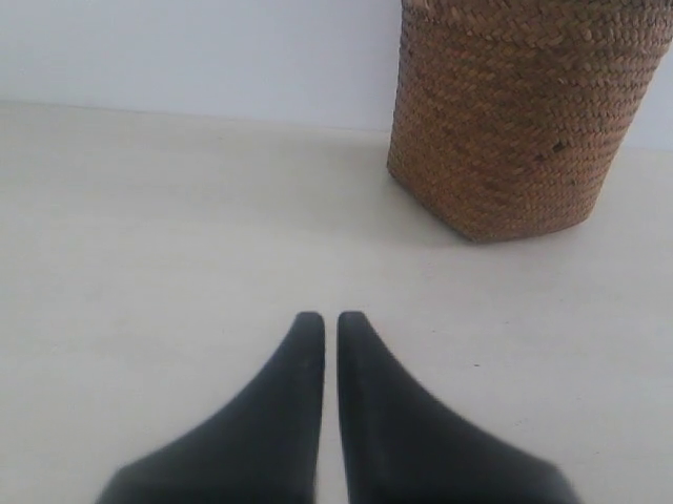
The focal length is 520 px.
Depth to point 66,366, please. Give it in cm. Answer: around 32.6 centimetres
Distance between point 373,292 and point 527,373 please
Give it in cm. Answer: around 12.6 centimetres
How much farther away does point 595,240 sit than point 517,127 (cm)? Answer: around 9.4 centimetres
